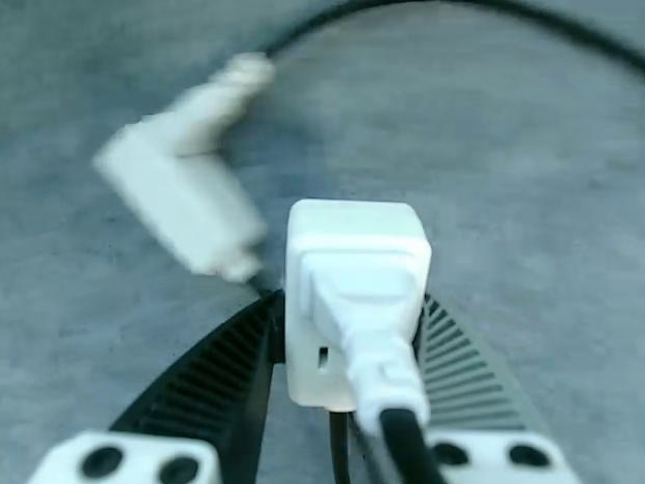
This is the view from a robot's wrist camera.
The scene depth at the white socket block at (355,272) is 0.104 m.
Of pixel (56,157) and pixel (602,167), the shallower in depth is pixel (602,167).
The distance between the camera and pixel (109,86) comes out to 0.167 m.
